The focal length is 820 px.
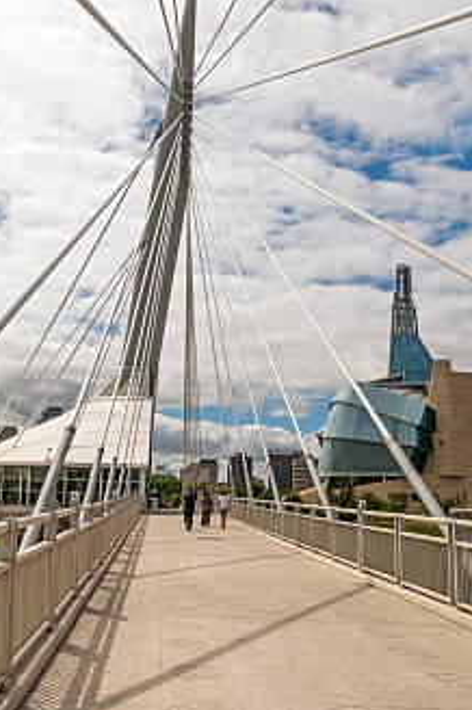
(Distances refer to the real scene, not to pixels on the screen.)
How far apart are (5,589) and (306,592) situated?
772 centimetres

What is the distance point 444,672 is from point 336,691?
4.21 ft

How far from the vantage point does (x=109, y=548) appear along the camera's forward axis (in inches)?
689

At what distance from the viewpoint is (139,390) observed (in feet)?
150

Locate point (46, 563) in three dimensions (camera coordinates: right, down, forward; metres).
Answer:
(-1.77, 1.96, 7.43)

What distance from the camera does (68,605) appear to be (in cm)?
937

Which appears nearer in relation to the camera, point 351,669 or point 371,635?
point 351,669

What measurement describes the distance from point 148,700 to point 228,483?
3442 centimetres

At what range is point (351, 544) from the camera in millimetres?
15612

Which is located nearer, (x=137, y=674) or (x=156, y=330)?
(x=137, y=674)

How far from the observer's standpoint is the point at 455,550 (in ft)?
33.6

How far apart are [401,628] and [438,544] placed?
208cm

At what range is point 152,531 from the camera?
100 feet

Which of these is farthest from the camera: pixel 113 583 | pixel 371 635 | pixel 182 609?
pixel 113 583

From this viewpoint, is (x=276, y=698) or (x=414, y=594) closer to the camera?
(x=276, y=698)

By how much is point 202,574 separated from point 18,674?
934cm

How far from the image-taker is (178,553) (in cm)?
2002

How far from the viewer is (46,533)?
7.97m

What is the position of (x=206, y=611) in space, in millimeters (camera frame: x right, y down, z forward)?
(-375, 3257, 10197)

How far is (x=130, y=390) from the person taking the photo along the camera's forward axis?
40.6 m

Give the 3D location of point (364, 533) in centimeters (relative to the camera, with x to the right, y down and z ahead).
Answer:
(222, 314, 1441)

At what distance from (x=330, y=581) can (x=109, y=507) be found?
6.75 meters

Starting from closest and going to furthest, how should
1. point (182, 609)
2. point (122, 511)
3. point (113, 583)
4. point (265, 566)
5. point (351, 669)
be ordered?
1. point (351, 669)
2. point (182, 609)
3. point (113, 583)
4. point (265, 566)
5. point (122, 511)
